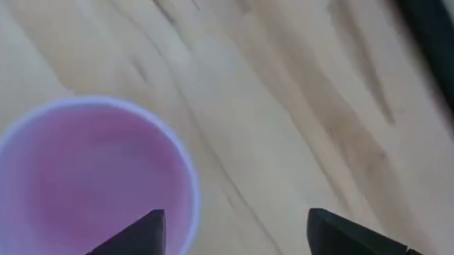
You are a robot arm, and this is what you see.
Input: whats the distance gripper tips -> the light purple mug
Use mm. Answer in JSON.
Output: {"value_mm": 139}
